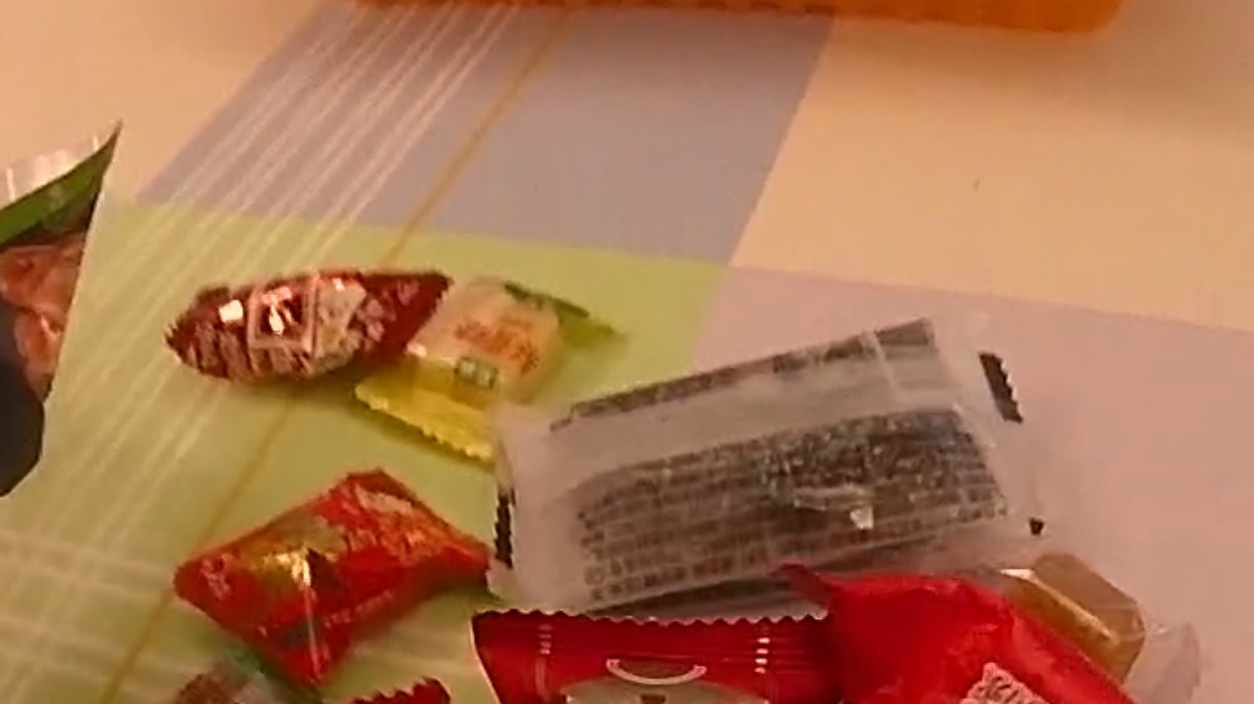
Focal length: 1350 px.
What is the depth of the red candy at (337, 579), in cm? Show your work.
Actual size ≈ 2.2 cm
Endpoints: (291, 511), (370, 629)
Size in the image = √((370 - 291)² + (629 - 511)²) = 142 px
Distance from the camera = focal length · actual size / size in the image = 1350 · 2.2 / 142 = 20.9 cm
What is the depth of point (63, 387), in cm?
26.2
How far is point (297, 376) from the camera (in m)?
0.248
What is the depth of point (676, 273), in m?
0.272
